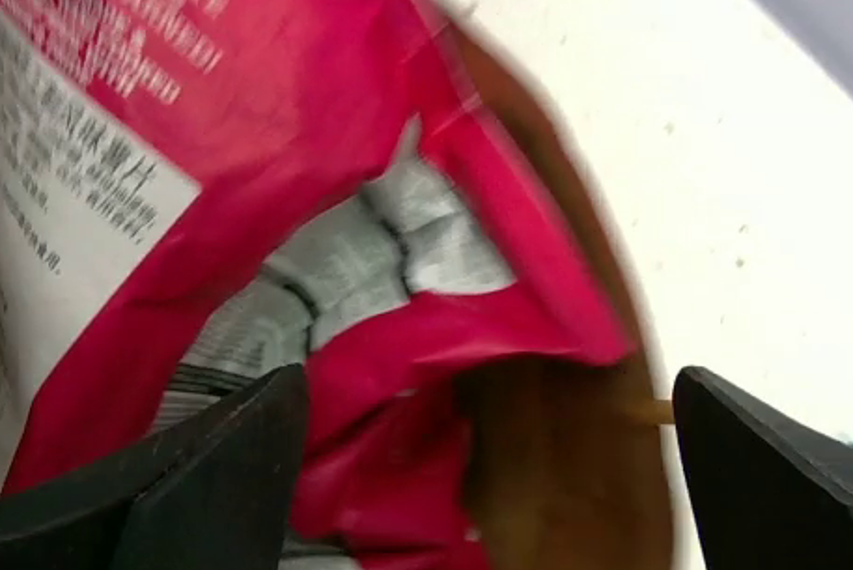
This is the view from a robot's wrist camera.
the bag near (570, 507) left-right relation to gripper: right
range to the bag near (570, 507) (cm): 19
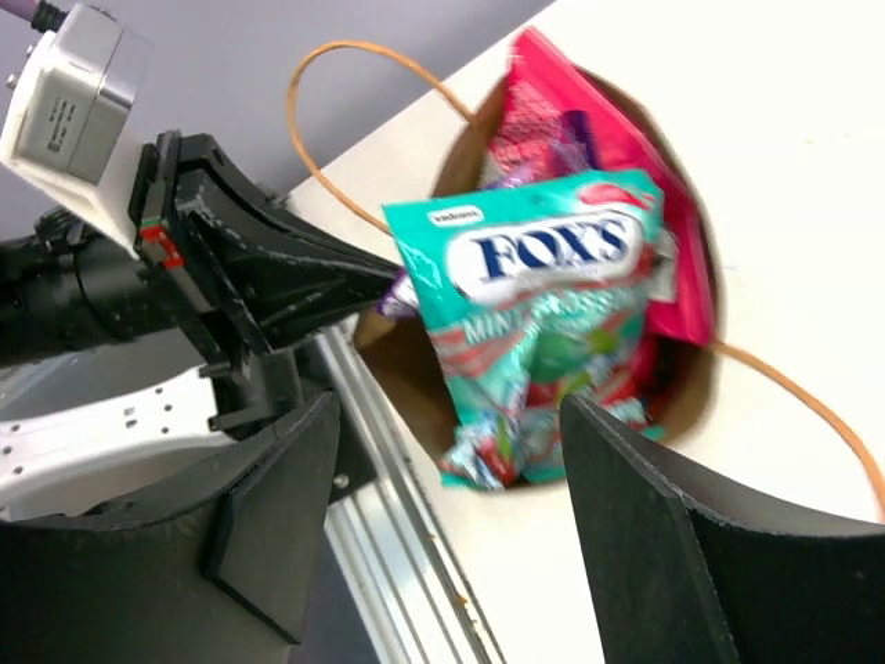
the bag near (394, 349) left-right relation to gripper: left
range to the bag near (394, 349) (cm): 31
